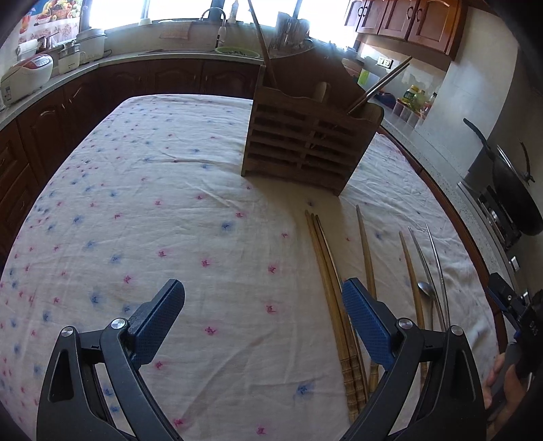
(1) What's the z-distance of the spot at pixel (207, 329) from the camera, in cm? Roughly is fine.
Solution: 14 cm
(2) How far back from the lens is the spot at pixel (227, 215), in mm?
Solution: 213 mm
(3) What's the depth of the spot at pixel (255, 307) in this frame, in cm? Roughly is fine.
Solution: 16 cm
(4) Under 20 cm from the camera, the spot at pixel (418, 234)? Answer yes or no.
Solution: No
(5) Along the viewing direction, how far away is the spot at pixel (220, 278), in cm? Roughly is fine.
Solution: 17 cm
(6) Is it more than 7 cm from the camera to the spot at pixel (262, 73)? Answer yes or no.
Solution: Yes
